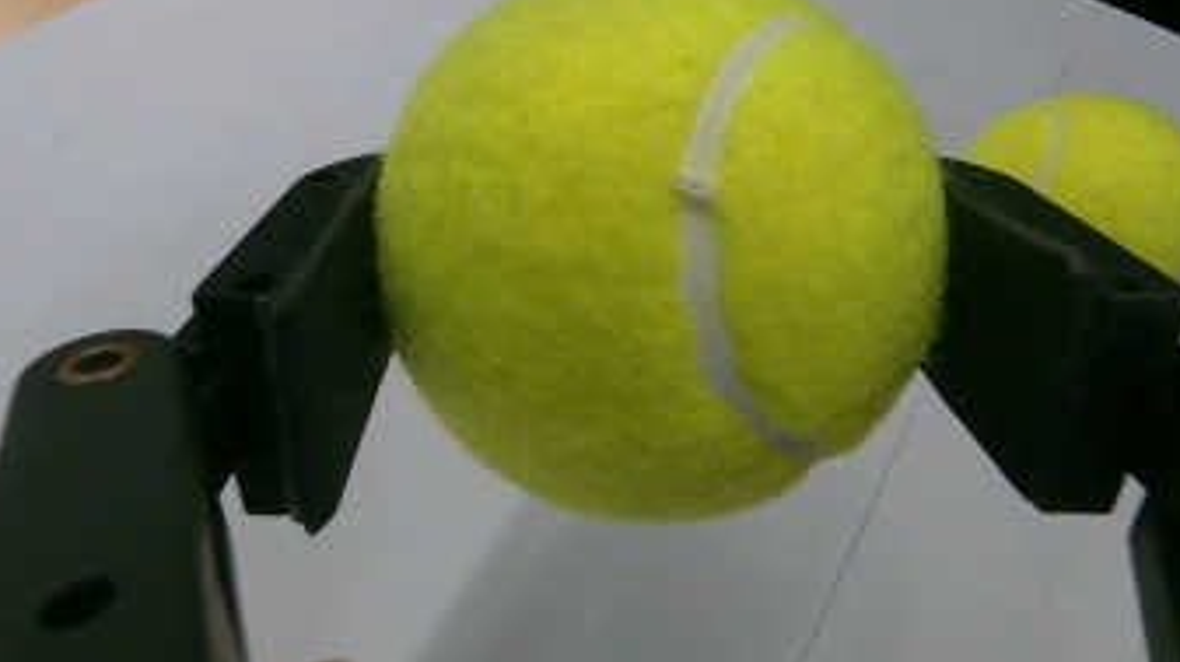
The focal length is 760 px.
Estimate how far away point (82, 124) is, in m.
0.232
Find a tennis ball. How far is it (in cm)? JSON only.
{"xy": [663, 204], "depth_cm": 7.4}
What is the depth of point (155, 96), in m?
0.243
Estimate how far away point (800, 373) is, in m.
0.079
